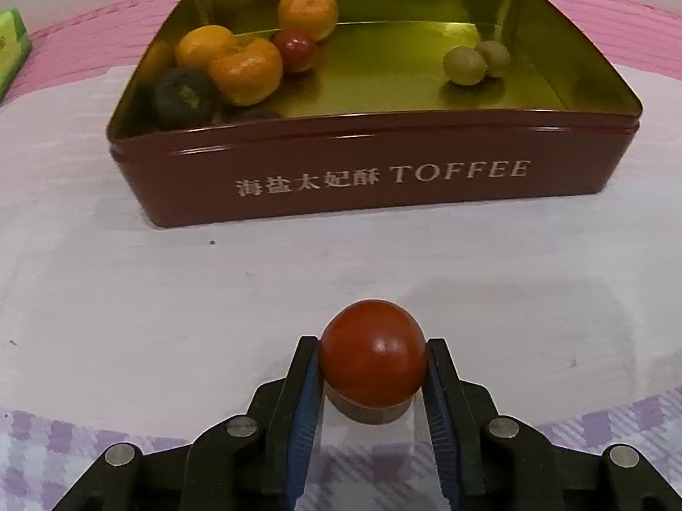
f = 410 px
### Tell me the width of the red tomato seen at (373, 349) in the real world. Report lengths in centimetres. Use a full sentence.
The red tomato seen at (373, 349) measures 2.9 cm across.

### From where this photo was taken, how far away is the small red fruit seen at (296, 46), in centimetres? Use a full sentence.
Looking through the camera, the small red fruit seen at (296, 46) is about 21.7 cm away.

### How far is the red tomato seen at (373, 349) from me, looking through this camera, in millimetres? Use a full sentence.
The red tomato seen at (373, 349) sits 103 mm from the camera.

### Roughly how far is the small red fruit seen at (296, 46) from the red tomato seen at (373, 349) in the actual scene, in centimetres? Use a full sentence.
From the small red fruit seen at (296, 46) to the red tomato seen at (373, 349) it is 18.7 cm.

